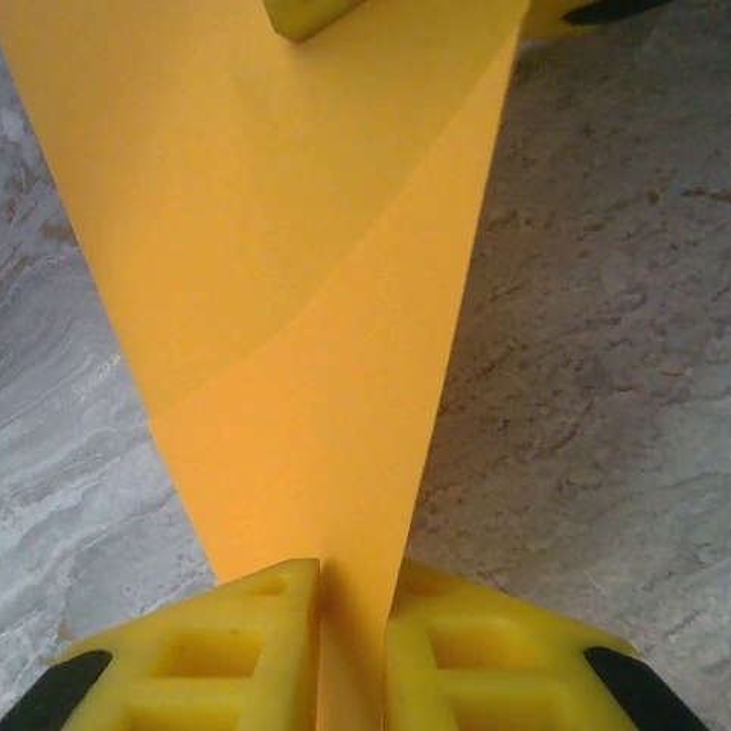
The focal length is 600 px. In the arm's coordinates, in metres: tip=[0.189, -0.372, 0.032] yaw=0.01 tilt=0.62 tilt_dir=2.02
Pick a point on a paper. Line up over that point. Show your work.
Paper: at (271, 197)
Where the gripper would land: (343, 591)
Offset right in the image ~ -0.013 m
Offset up in the image ~ 0.066 m
Image right, in the arm's axes = (cos(yaw), sin(yaw)) = (cos(0.01), sin(0.01)) = (1.000, 0.010)
Image up, in the arm's axes = (-sin(yaw), cos(yaw)) = (-0.010, 1.000)
Move = offset right * image right + offset up * image up = -0.013 * (1.000, 0.010) + 0.066 * (-0.010, 1.000) = (-0.014, 0.066) m
Target = tip + move = (0.189, -0.372) + (-0.014, 0.066) = (0.175, -0.306) m
Length of the move = sqrt((-0.014)**2 + 0.066**2) = 0.067 m
Lined up to begin with (within 0.02 m)? 0.067 >= 0.02, so no
